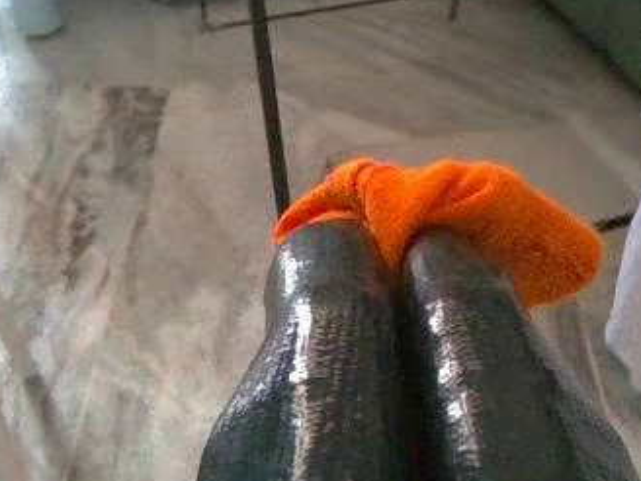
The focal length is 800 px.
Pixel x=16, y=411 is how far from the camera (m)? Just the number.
0.866
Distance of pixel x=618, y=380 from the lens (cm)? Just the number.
90.7
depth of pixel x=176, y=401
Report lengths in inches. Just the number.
34.7
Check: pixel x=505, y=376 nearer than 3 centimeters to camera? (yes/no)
No.
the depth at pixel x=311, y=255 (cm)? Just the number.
8.7
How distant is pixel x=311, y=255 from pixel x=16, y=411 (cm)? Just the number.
86.4
